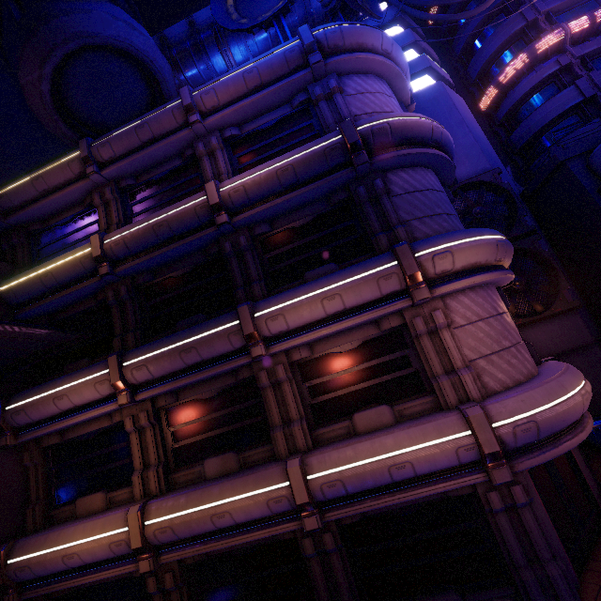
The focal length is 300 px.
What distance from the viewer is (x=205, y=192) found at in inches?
419

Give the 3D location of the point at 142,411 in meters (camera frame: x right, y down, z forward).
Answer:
(-5.34, 3.76, 10.15)

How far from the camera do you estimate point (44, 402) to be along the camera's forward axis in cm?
1029

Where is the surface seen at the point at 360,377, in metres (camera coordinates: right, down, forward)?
(1.86, 2.42, 9.38)

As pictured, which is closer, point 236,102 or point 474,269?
point 474,269

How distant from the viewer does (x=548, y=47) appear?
21.0 metres

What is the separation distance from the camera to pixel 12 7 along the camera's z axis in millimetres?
11125

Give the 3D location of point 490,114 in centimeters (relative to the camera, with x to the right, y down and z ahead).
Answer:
(1593, -1561, 2517)

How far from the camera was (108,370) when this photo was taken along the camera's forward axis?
10039mm

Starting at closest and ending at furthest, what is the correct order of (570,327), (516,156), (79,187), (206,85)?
(206,85) < (79,187) < (570,327) < (516,156)

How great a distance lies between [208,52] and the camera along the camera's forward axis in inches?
865

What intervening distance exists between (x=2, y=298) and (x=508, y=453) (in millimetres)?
17852

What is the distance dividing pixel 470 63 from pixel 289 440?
32821 millimetres

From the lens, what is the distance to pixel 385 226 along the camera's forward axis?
9.84m

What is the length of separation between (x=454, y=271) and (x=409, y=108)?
988 cm

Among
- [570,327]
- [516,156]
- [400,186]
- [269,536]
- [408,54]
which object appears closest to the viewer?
[269,536]

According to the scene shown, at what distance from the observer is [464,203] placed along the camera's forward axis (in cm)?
1703

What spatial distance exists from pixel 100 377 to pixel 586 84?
1276 inches

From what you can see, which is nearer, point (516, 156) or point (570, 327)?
point (570, 327)

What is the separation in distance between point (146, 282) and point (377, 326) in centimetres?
883

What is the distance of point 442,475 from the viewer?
7.65 m

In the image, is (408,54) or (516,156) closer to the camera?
(408,54)

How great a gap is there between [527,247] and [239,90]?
50.6 feet
